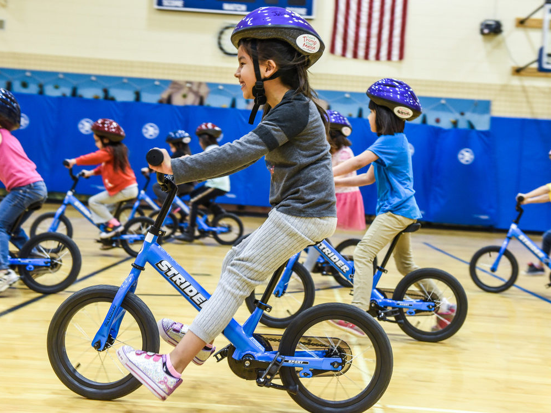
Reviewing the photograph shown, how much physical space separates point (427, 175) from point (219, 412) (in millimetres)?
9072

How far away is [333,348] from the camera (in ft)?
7.86

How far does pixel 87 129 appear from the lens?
1054 centimetres

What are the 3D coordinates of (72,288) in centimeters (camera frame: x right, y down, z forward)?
(-174, 70, 451)

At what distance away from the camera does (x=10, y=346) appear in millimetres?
3072

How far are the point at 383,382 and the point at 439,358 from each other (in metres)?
1.19

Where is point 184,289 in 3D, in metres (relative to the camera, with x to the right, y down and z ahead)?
(-0.41, 0.37, 2.34)

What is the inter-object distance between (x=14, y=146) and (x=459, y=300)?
11.6ft

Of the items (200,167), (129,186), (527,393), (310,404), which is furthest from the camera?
(129,186)

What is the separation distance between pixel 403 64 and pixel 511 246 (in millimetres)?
4476

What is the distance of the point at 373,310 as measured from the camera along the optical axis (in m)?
3.64

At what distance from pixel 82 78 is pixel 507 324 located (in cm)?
979

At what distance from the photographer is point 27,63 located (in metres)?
11.1

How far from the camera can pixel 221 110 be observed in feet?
34.6

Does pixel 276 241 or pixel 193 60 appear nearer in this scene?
pixel 276 241

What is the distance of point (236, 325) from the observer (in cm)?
232

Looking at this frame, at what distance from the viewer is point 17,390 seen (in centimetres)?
251

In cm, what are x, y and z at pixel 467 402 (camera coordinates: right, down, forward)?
(99, 101, 265)

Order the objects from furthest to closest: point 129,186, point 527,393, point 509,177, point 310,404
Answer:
point 509,177 → point 129,186 → point 527,393 → point 310,404

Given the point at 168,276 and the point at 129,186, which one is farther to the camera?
the point at 129,186

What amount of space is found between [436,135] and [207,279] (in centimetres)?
718

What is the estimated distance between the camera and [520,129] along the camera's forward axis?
10703 mm

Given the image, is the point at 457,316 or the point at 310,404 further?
the point at 457,316
